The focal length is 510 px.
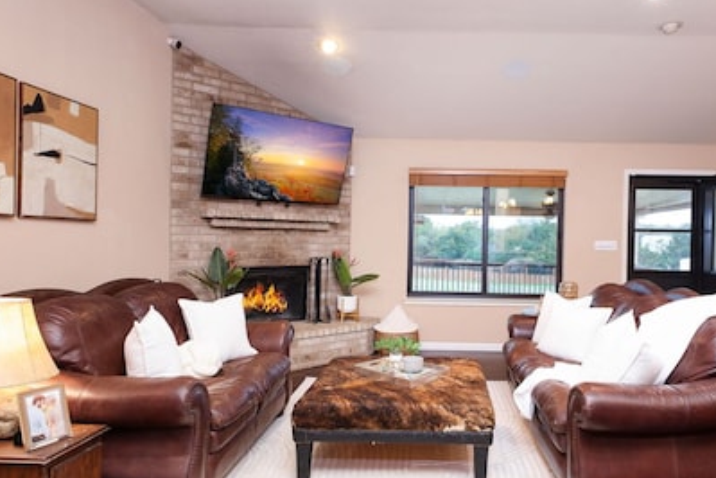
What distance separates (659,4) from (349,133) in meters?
3.27

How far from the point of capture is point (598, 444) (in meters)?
2.11

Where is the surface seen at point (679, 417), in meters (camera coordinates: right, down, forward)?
(1.35, 0.75, 1.97)

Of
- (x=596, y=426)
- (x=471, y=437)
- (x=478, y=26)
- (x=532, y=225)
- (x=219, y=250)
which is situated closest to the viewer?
(x=596, y=426)

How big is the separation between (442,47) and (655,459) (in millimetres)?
3848

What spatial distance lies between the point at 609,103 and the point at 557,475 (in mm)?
4041

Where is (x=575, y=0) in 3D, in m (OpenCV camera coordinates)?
(1.59, -1.74, 3.57)

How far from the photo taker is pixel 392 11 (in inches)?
159

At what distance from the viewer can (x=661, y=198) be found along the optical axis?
5633mm

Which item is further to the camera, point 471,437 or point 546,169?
point 546,169

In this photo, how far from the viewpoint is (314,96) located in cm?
558

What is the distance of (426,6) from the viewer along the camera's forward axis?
3887 millimetres

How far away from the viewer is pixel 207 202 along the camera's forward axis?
16.7 ft

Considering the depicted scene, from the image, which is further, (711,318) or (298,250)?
(298,250)

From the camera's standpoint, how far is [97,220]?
3956 millimetres

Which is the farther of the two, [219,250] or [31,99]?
[219,250]

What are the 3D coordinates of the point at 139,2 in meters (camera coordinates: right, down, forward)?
(-1.63, -1.80, 4.27)

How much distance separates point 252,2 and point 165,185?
174 centimetres

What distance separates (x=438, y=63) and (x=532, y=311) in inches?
99.5

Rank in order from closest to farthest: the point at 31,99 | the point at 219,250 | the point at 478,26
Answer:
the point at 31,99 → the point at 478,26 → the point at 219,250

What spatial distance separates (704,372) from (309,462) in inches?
78.4

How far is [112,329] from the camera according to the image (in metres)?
2.97

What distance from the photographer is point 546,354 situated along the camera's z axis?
3581 mm
